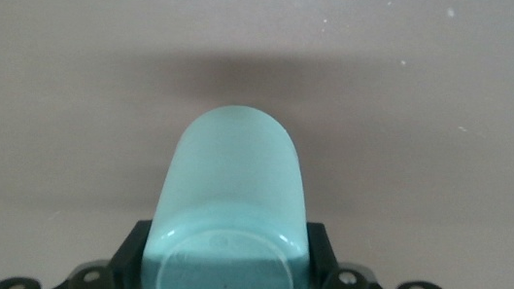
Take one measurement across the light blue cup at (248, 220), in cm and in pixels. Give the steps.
Actual span ~ 5.4 cm
Opposite edges: (153, 220), (305, 220)
Apparent span = 305 - 153 = 152 px
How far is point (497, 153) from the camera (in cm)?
26.6
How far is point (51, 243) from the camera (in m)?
0.284
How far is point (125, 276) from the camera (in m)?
0.123
